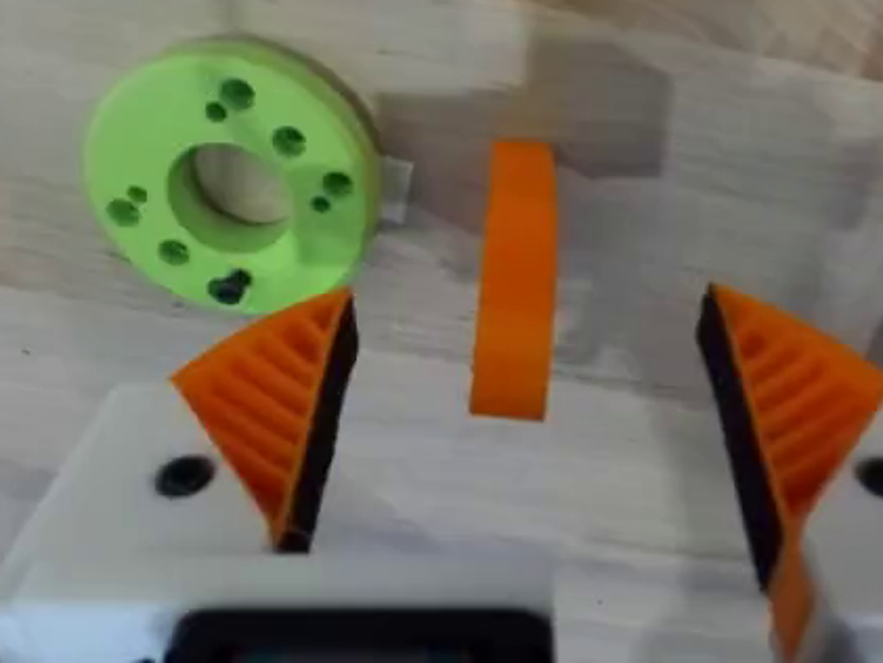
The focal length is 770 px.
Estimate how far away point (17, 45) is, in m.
0.233
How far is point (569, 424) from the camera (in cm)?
31.4
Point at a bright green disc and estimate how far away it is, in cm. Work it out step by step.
Pixel: (225, 93)
Edges: (99, 108), (366, 241)
Apparent span = sqrt((366 - 99)^2 + (241 - 108)^2) = 298 px
Physical span: about 8.6 cm
Distance from the camera = focal length * physical span / apparent span = 770 * 8.6 / 298 = 22.2 cm
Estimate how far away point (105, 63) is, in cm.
23.6
